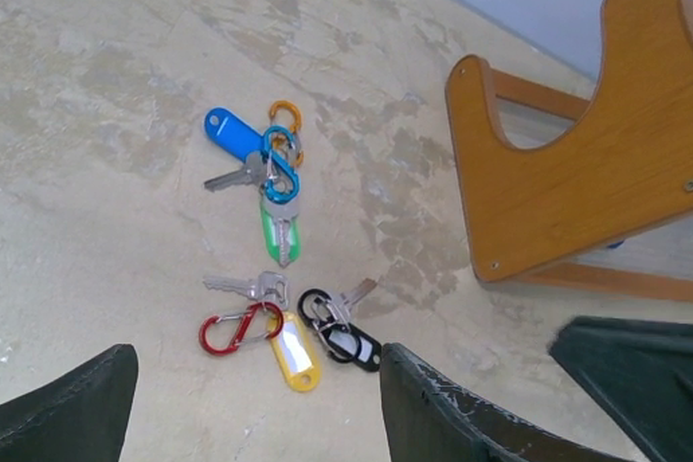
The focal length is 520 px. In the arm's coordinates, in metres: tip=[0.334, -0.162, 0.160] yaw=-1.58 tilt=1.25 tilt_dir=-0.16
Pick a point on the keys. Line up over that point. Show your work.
Keys: at (277, 224)
Going straight down, the gripper lands at: (155, 412)
Error right in the picture ~ 0.065 m
Error up in the picture ~ 0.118 m
Picture right, in the arm's axes = (cos(yaw), sin(yaw)) = (cos(-1.58), sin(-1.58)) = (-0.009, -1.000)
Picture up, in the arm's axes = (-sin(yaw), cos(yaw)) = (1.000, -0.009)
Move = error right * picture right + error up * picture up = 0.065 * (-0.009, -1.000) + 0.118 * (1.000, -0.009) = (0.117, -0.066) m
New position = tip + move = (0.334, -0.162) + (0.117, -0.066) = (0.451, -0.228) m
Length of the move = sqrt(0.117**2 + (-0.066)**2) = 0.134 m
Already lined up (within 0.02 m)? 0.134 >= 0.02, so no
